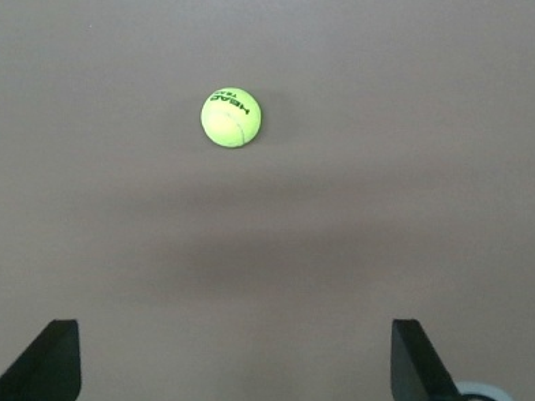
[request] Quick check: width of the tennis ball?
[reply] That'd be about 0.064 meters.
